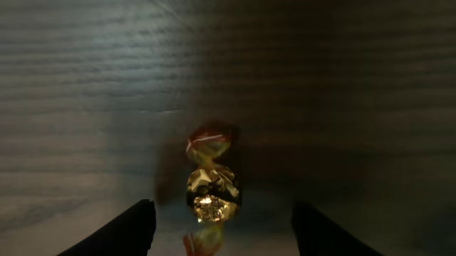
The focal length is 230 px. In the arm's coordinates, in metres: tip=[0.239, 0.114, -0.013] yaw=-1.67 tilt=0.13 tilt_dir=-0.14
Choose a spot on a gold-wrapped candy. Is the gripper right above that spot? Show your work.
Gold-wrapped candy: at (211, 186)
Spot straight below the gripper: (227, 201)
Offset right in the image: about -0.006 m
Offset up in the image: about 0.012 m
Image right, in the arm's axes = (cos(yaw), sin(yaw)) = (cos(-1.67), sin(-1.67)) = (-0.099, -0.995)
Image up, in the arm's axes = (-sin(yaw), cos(yaw)) = (0.995, -0.099)
Move = offset right * image right + offset up * image up = -0.006 * (-0.099, -0.995) + 0.012 * (0.995, -0.099) = (0.013, 0.005) m
Target = tip + move = (0.239, 0.114) + (0.013, 0.005) = (0.252, 0.119) m
Distance to move = sqrt(0.013^2 + 0.005^2) = 0.014 m
Lined up (within 0.02 m)? 0.014 < 0.02, so yes
